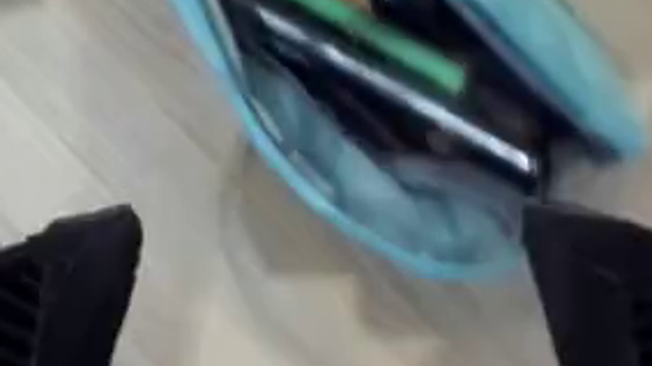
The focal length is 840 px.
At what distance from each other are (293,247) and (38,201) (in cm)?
12.3

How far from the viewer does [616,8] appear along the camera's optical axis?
1.138 feet

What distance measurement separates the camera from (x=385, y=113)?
0.332 meters

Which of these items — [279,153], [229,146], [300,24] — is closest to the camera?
[279,153]

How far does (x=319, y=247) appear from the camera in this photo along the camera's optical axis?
1.256 ft

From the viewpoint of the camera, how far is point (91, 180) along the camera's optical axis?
39.1 cm

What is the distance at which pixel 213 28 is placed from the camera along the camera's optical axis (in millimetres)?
273

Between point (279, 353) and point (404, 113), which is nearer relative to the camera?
point (404, 113)

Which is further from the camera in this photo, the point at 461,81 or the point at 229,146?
the point at 229,146

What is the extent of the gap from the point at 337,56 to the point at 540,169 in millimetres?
90

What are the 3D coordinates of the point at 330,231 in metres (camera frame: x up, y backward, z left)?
(-0.022, -0.381, -0.002)

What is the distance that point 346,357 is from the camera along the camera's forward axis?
0.391 m

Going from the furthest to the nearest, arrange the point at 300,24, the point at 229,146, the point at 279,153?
the point at 229,146
the point at 300,24
the point at 279,153

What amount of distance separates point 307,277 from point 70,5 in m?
0.163

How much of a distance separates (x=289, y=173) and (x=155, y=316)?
0.156 m

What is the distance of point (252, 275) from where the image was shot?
0.389 meters

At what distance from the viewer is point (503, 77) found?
0.324m

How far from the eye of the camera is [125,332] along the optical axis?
402mm

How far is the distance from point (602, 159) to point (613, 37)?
58 millimetres

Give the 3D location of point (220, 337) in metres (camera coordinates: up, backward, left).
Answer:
(-0.072, -0.397, 0.050)

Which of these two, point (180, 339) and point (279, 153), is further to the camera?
point (180, 339)

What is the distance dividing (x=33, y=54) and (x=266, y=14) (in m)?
0.128

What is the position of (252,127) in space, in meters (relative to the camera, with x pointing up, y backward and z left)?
(0.018, -0.277, 0.024)
